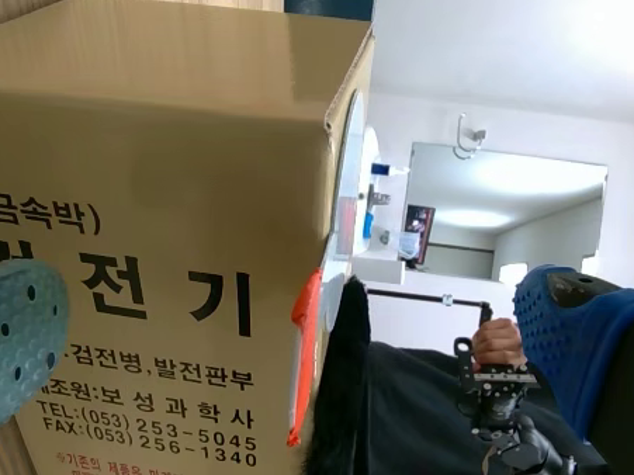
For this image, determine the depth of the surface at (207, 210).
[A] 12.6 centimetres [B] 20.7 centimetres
[A] 12.6 centimetres
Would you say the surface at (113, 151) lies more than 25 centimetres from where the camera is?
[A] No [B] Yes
[A] No
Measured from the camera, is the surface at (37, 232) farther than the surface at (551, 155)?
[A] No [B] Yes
[A] No
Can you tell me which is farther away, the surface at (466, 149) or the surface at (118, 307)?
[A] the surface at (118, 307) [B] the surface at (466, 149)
[B] the surface at (466, 149)
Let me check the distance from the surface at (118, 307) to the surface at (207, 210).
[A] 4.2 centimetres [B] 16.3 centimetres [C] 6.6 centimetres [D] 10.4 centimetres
[A] 4.2 centimetres
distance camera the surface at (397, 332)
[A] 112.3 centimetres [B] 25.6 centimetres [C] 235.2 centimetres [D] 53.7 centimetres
[C] 235.2 centimetres
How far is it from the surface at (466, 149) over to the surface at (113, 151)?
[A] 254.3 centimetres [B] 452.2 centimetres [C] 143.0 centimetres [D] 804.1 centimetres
[A] 254.3 centimetres
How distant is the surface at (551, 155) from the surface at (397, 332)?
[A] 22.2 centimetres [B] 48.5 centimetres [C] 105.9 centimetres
[C] 105.9 centimetres
